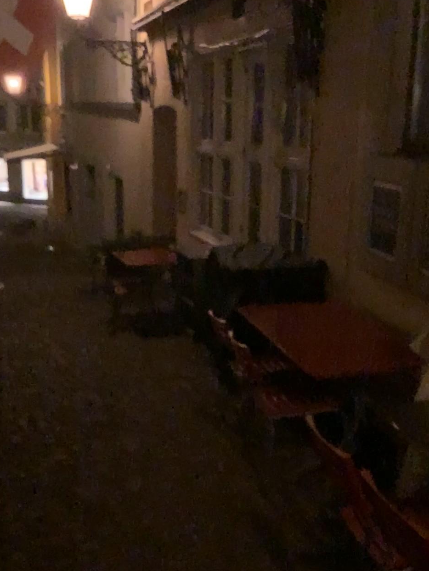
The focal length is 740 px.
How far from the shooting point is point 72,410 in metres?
4.98

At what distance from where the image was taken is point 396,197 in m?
4.30

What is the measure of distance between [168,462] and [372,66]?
9.37 feet

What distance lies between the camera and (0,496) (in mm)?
3689

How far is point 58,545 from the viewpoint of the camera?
125 inches

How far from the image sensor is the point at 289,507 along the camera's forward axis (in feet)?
11.4

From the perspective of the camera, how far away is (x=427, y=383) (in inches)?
107

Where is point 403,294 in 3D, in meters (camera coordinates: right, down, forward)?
(1.08, 0.05, 4.24)

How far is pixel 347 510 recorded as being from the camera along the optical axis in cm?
228

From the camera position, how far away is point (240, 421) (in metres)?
4.59

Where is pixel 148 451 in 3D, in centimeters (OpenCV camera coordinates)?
(-38, 96, 423)

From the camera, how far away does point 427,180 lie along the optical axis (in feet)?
13.1

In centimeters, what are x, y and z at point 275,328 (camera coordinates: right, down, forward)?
(36, 25, 434)
